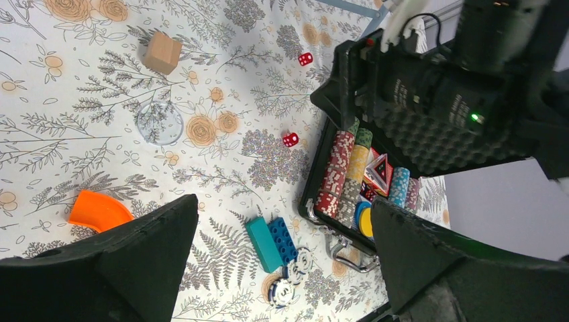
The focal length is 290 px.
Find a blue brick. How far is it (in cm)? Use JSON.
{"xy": [257, 228], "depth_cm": 38.8}
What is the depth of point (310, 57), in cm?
48.6
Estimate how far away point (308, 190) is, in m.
0.447
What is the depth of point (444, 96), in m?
0.259
